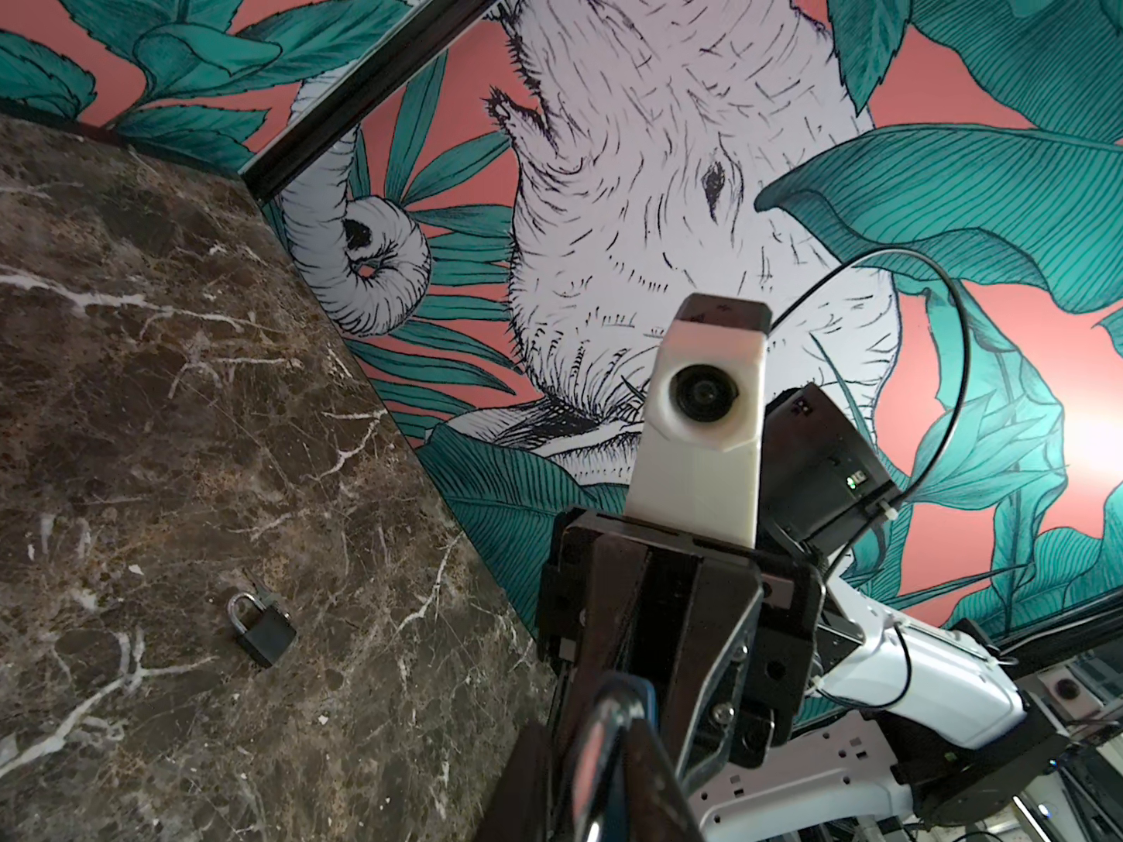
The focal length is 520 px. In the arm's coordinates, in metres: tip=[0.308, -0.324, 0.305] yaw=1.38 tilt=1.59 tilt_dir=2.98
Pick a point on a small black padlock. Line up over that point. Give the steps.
Small black padlock: at (266, 637)
Spot straight below the gripper: (575, 749)
Gap right in the image ≈ 0.028 m, ignoring height (the point only appears left of the landing spot because of the viewpoint)
Gap up in the image ≈ 0.218 m
Image right, in the arm's axes = (cos(yaw), sin(yaw)) = (cos(1.38), sin(1.38)) = (0.190, 0.982)
Image up, in the arm's axes = (-sin(yaw), cos(yaw)) = (-0.982, 0.190)
Move = gap right * image right + gap up * image up = 0.028 * (0.190, 0.982) + 0.218 * (-0.982, 0.190) = (-0.209, 0.069) m
Target = tip + move = (0.308, -0.324) + (-0.209, 0.069) = (0.099, -0.255) m
Distance to move = sqrt((-0.209)^2 + 0.069^2) = 0.220 m
Lined up before the move (within 0.02 m)? 0.220 >= 0.02, so no
